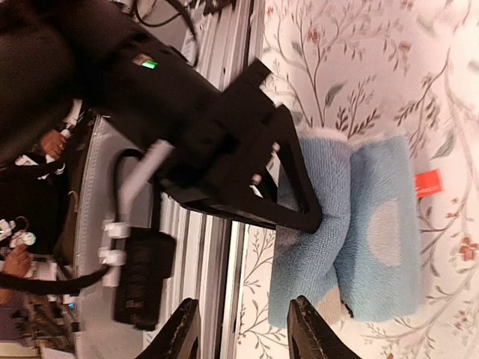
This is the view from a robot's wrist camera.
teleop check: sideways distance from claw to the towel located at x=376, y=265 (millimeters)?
Right 87 millimeters
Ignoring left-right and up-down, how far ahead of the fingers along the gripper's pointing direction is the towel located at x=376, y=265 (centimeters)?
4.3 centimeters
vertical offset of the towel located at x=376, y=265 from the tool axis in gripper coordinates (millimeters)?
Down 25 millimeters
